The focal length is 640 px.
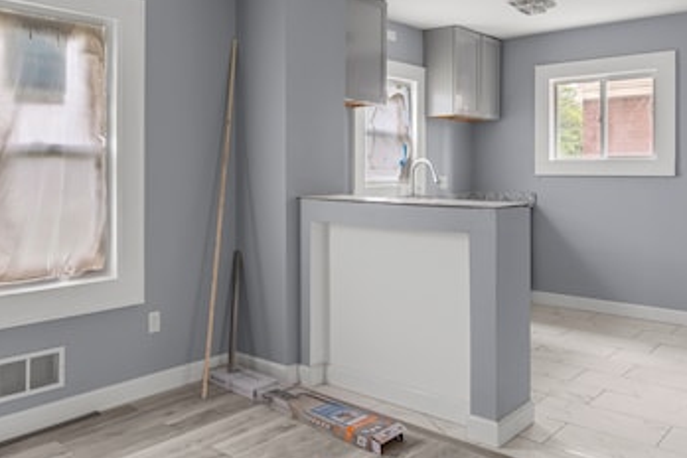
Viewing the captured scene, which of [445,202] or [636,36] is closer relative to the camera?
[445,202]

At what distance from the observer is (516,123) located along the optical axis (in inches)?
244

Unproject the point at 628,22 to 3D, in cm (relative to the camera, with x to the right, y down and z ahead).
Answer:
(243, -177, 545)

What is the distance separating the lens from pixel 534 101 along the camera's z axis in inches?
238

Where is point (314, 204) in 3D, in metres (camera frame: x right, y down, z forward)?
(-0.17, -0.15, 3.76)

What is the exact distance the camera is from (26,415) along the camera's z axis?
306 cm

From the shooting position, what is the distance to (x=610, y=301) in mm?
5780

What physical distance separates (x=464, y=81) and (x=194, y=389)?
362 centimetres

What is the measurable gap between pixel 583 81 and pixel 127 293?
14.6 ft

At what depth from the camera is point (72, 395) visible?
3.23 meters

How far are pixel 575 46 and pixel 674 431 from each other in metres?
3.66

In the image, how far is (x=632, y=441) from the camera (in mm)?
3138

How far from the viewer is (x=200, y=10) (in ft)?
12.1

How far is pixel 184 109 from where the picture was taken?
12.0 feet

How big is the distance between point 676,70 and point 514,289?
10.6ft

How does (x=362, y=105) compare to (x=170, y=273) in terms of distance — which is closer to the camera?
(x=170, y=273)

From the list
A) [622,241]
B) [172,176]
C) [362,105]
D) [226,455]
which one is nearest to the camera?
[226,455]

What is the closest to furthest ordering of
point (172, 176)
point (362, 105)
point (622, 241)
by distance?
point (172, 176) < point (362, 105) < point (622, 241)

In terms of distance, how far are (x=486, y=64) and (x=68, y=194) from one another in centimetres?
420

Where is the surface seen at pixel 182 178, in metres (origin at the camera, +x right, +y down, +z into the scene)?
(-0.95, -0.30, 3.68)

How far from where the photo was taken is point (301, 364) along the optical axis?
3.89m

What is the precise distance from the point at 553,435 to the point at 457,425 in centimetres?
45

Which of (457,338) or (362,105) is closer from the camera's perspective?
(457,338)
